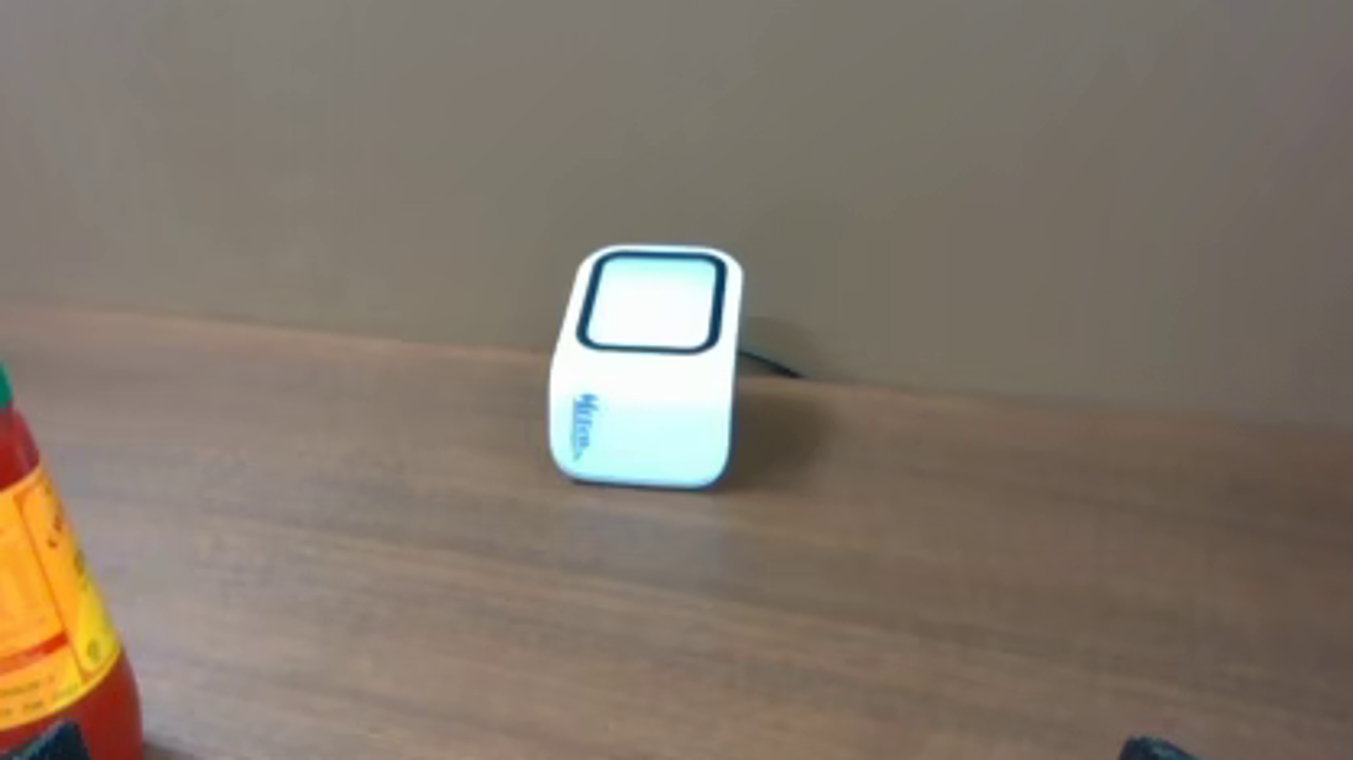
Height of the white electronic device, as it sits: 8.7 cm
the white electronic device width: 8.8 cm
